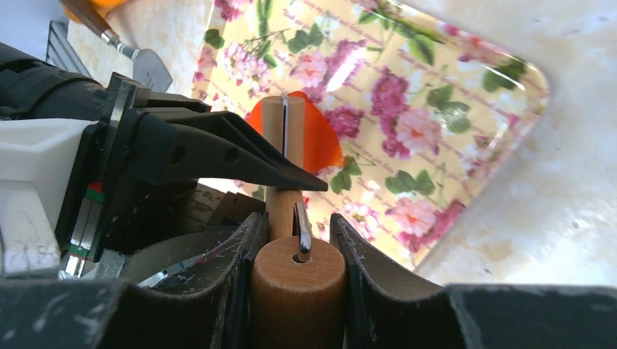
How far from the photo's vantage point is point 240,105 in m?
0.333

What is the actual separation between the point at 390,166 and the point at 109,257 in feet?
0.636

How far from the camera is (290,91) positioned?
291 millimetres

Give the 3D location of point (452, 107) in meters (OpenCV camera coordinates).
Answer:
(0.099, -0.048, 0.215)

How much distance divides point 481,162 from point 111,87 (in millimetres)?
213

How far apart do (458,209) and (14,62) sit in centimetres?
26.2

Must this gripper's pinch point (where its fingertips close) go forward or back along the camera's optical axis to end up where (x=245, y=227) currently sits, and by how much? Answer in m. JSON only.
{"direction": "back", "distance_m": 0.028}

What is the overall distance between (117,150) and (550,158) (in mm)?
229

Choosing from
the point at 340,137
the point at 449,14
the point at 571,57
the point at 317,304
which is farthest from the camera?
the point at 340,137

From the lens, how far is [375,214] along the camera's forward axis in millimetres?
261

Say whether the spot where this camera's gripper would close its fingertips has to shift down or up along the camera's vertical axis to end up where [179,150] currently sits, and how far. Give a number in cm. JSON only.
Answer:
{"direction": "up", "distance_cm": 3.0}

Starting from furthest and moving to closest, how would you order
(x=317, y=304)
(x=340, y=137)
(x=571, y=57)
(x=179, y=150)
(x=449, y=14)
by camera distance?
1. (x=340, y=137)
2. (x=449, y=14)
3. (x=571, y=57)
4. (x=179, y=150)
5. (x=317, y=304)

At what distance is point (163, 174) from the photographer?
0.111 metres

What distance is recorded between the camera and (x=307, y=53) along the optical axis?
27.4cm

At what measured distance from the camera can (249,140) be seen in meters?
0.179

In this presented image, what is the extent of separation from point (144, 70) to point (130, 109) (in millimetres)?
385

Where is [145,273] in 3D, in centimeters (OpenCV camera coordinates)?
(-6.7, 4.0, 12.8)

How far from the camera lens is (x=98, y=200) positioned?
0.362 ft

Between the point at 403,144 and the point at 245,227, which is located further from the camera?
the point at 403,144

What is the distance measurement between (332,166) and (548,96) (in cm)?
15.8

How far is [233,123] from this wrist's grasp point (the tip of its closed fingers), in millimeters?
79

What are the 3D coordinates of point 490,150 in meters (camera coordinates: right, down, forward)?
(0.120, -0.017, 0.207)

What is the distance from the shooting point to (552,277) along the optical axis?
7.89 inches

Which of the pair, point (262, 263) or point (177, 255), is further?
point (177, 255)

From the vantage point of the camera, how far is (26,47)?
1.938 ft

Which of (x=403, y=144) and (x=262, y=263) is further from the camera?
(x=403, y=144)

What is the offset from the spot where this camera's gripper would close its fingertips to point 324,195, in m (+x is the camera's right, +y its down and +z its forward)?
(0.018, -0.003, 0.139)
